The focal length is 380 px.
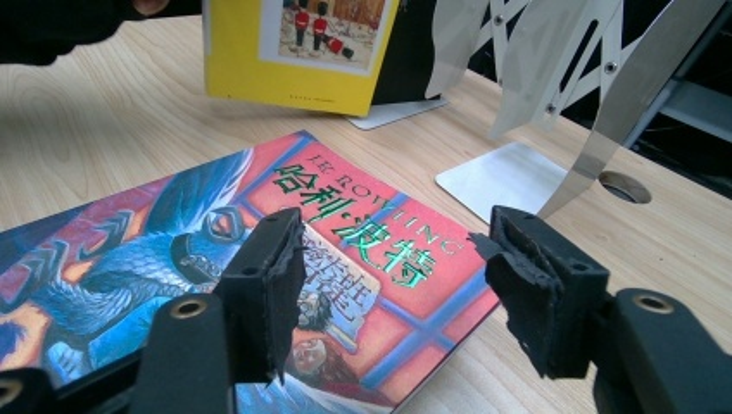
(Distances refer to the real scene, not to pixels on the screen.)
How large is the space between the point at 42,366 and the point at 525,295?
15.5 centimetres

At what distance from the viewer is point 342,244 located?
0.592 feet

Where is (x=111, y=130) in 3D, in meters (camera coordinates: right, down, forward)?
(-0.207, -0.063, 0.304)

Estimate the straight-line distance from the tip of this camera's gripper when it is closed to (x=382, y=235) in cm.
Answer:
7.3

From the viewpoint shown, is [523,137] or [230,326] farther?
[523,137]

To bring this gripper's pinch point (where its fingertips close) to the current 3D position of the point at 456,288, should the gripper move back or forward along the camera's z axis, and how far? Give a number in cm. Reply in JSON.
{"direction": "forward", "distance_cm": 4.6}

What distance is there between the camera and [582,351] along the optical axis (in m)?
0.073

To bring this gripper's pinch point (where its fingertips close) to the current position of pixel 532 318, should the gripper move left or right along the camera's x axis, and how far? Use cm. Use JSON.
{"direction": "right", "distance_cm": 2.7}

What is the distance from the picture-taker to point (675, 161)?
1748 millimetres

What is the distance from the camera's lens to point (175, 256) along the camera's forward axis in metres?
0.167

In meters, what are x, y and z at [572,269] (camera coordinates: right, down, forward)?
(0.039, 0.012, 0.070)

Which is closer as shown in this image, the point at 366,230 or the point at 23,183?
the point at 366,230

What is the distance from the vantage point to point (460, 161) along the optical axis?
0.349 meters

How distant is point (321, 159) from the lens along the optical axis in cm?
23.4

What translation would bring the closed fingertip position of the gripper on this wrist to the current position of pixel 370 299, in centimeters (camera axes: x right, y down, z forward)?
(-0.7, 3.2, 4.3)

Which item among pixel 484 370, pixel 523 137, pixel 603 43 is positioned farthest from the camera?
pixel 523 137

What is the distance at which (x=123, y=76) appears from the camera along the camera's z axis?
14.55 inches

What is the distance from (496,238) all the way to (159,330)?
80mm

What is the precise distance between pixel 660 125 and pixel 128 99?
7.022 ft

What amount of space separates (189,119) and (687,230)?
448 millimetres

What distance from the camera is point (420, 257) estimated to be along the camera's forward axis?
0.567 ft

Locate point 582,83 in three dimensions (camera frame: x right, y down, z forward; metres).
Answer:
(0.195, -0.111, 0.335)

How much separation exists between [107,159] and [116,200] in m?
0.119

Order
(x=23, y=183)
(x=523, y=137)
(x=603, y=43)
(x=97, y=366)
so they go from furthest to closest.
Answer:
(x=523, y=137) > (x=603, y=43) > (x=23, y=183) > (x=97, y=366)

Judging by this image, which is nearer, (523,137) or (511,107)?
(511,107)

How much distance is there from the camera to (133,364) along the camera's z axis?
0.063 meters

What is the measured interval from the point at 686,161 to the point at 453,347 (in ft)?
7.152
